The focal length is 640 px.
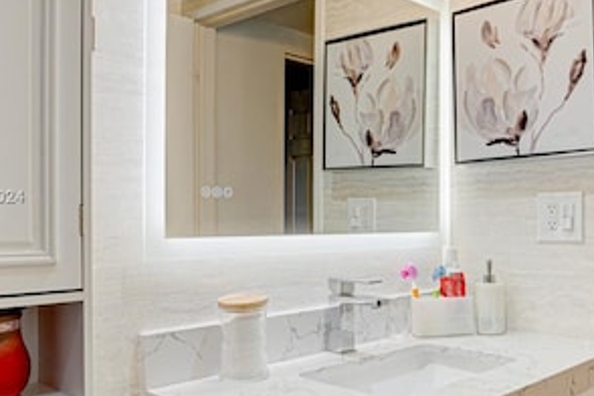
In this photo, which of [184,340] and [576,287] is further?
[576,287]

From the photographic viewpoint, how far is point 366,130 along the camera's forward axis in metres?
1.85

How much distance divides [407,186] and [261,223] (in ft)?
1.78

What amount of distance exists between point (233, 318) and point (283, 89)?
0.61 m

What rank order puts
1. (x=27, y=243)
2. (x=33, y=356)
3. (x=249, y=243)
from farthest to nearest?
(x=249, y=243)
(x=33, y=356)
(x=27, y=243)

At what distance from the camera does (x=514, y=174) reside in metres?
1.82

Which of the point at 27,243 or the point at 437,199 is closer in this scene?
the point at 27,243

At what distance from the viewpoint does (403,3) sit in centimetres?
193

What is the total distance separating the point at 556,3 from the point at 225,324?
46.8 inches

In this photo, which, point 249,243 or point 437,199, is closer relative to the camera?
point 249,243

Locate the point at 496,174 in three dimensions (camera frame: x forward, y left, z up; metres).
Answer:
(1.87, -0.61, 0.07)

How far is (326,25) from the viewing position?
175 centimetres

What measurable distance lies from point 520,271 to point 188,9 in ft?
3.71

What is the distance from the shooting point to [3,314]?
112cm

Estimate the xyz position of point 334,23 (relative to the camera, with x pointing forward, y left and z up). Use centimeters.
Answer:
(177, -11, 48)

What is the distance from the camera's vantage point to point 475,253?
6.31ft

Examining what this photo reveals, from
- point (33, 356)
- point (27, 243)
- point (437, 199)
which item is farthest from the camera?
point (437, 199)

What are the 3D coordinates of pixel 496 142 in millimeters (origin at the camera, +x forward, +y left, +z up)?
(1789, -579, 162)

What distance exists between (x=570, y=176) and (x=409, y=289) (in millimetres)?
577

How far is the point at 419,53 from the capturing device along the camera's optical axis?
1.97m

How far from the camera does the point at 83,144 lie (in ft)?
3.60

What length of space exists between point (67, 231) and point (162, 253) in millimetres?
349

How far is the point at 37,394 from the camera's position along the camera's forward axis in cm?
117
